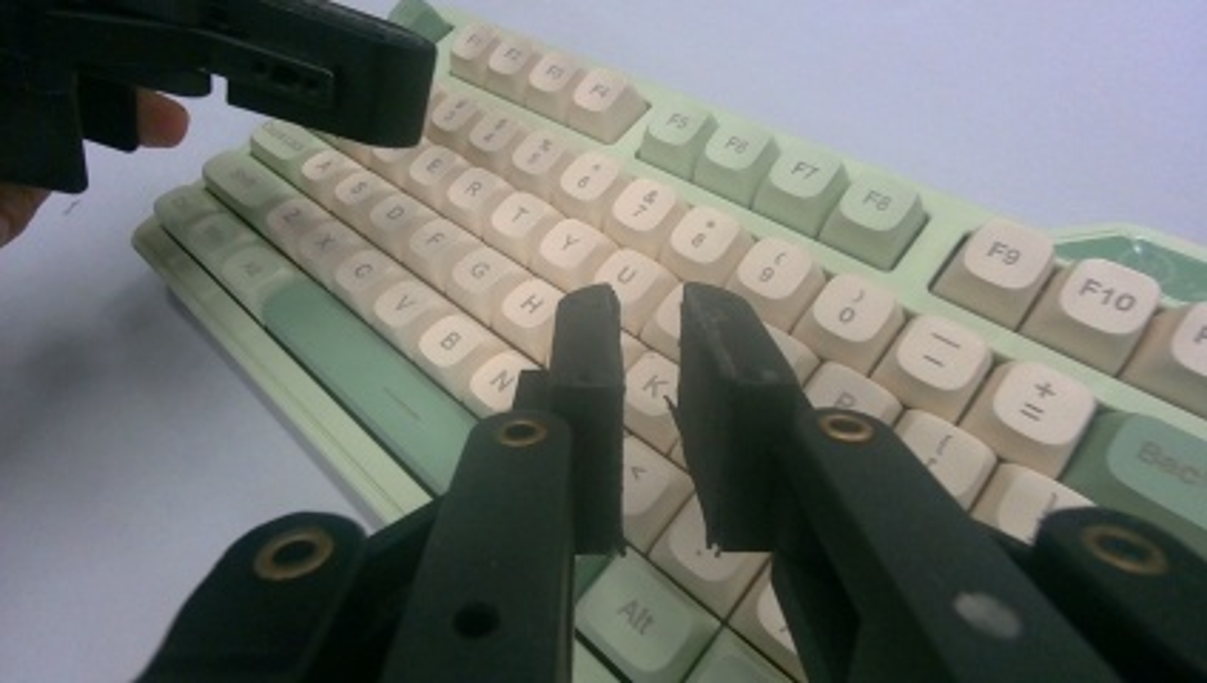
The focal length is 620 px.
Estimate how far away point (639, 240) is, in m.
0.155
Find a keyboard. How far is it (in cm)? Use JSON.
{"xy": [371, 266], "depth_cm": 16.6}
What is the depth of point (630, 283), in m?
0.147
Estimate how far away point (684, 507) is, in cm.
11.8
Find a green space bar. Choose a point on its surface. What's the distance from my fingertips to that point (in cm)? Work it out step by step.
Where the fingertips would meet: at (651, 377), depth ≈ 11.2 cm
Green space bar: at (382, 391), depth ≈ 14.5 cm
Ahead = object depth - fingertip depth = 14.5 - 11.2 = 3.3 cm
Right of the fingertips ≈ -6.0 cm
Down from the fingertips ≈ 0.5 cm
Straight-line distance = sqrt(ahead^2 + right^2 + down^2) = sqrt(3.3^2 + (-6.0)^2 + 0.5^2) = 6.9 cm
